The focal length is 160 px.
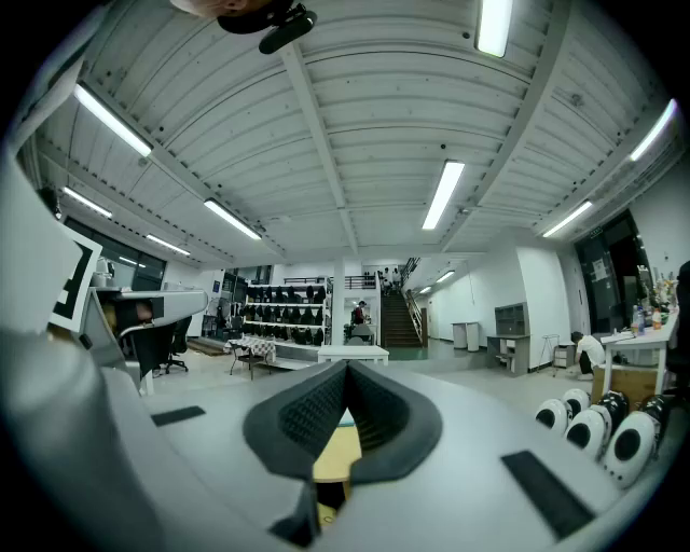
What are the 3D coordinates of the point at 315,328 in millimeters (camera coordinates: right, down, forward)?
(-652, 961, 3143)

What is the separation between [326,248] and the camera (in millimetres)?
4046

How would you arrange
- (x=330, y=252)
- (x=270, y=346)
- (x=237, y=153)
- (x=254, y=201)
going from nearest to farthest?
(x=237, y=153), (x=254, y=201), (x=270, y=346), (x=330, y=252)

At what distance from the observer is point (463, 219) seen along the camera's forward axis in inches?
96.26

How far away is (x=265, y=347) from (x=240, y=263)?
301.7 centimetres

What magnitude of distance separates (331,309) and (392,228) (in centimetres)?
222.7

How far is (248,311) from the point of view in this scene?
135.66 inches

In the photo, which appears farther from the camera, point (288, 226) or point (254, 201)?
point (288, 226)

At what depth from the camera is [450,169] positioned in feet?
4.164

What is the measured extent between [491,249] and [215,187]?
566.6cm

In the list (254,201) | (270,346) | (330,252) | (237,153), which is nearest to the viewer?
(237,153)

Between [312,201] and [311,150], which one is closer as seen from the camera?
[311,150]

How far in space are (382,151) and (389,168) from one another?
0.275 m

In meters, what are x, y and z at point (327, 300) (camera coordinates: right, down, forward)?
(-0.435, 0.420, 3.374)

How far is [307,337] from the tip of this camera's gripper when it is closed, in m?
3.344

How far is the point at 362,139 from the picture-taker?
1.439 m

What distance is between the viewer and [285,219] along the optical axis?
2.477 m

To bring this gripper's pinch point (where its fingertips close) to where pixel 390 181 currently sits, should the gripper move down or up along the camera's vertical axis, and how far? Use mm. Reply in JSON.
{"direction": "up", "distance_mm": 1420}

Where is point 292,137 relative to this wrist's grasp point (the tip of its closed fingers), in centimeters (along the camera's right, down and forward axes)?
(-59.7, -161.8, 127.9)

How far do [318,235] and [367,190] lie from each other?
1619 mm

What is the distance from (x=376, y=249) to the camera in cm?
385.8

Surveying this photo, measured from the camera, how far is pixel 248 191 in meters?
2.102

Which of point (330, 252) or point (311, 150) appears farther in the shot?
point (330, 252)

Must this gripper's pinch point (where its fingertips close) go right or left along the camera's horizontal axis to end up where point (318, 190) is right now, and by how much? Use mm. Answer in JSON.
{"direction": "left", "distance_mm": 428}

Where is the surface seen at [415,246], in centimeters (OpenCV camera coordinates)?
(163.7, -82.3, 371.6)

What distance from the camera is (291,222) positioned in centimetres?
297.3

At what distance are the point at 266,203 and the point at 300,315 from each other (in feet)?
7.384
